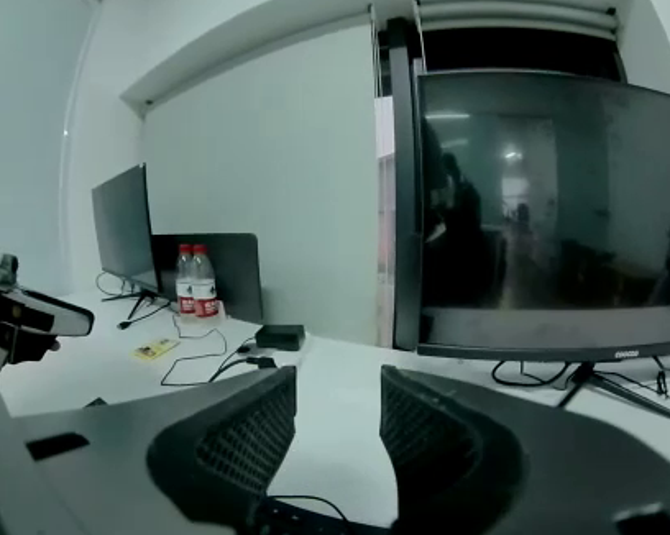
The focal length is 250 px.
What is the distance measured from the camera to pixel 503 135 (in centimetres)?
22.4

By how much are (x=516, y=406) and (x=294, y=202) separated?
0.76 metres

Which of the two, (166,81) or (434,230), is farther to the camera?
(166,81)

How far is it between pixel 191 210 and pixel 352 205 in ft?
2.33

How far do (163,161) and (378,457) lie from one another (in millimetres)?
1349

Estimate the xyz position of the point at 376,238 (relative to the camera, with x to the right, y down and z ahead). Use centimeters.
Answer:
(11.8, -8.0, 68.6)

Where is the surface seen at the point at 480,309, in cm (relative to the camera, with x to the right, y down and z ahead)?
(17.8, 5.4, 27.8)

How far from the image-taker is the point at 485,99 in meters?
0.22

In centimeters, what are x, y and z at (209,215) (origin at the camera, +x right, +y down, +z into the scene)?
(-50.1, -20.0, 91.1)

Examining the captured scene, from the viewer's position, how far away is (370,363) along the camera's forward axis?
0.47m

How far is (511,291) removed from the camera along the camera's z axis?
260mm

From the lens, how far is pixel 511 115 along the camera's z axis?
0.21 metres

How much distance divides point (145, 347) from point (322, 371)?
0.42m

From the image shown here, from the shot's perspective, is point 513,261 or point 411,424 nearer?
point 411,424

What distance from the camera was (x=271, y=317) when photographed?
0.87 metres

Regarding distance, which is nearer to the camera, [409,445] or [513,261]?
[409,445]

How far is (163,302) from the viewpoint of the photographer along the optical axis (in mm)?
793

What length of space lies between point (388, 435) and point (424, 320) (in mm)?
233

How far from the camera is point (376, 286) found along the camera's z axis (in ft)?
2.33

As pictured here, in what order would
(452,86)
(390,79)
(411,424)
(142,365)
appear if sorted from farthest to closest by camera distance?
(390,79) > (142,365) > (452,86) > (411,424)

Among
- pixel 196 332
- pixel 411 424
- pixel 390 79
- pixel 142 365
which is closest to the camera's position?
pixel 411 424

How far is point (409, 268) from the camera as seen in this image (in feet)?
1.46

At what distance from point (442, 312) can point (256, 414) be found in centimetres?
27.4
